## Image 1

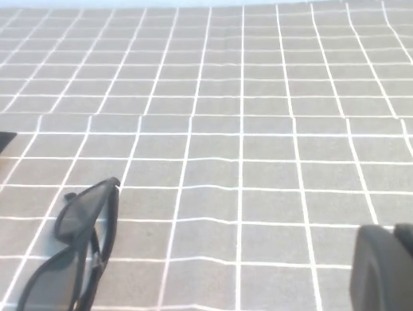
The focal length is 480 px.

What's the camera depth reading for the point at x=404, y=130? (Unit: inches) 18.5 in
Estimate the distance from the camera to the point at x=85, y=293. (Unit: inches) 11.6 in
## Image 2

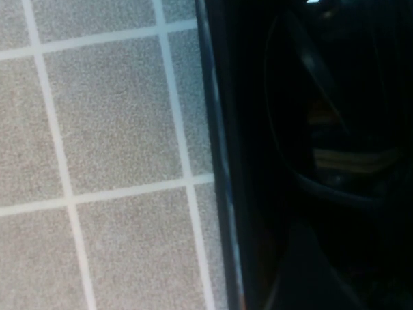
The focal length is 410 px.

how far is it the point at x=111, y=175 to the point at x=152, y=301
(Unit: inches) 1.7 in
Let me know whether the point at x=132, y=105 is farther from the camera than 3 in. yes
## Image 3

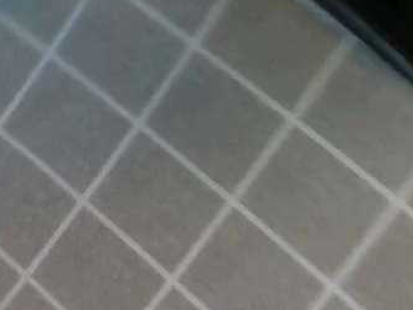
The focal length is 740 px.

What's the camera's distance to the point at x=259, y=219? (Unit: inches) 10.9 in
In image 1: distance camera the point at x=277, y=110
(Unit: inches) 19.8 in
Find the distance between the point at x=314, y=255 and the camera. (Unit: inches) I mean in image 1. 13.0 in
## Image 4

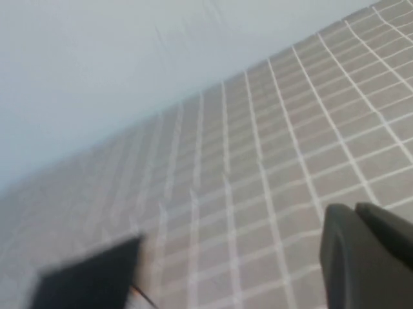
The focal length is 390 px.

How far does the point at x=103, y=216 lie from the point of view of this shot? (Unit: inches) 24.8 in
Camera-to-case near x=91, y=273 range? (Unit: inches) 20.3 in
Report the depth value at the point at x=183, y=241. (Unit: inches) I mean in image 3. 11.3 in
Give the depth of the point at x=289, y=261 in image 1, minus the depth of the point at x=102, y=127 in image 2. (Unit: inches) 7.7 in
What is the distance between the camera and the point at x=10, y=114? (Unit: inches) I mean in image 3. 12.1 in
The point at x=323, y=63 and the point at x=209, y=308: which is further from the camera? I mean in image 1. the point at x=323, y=63
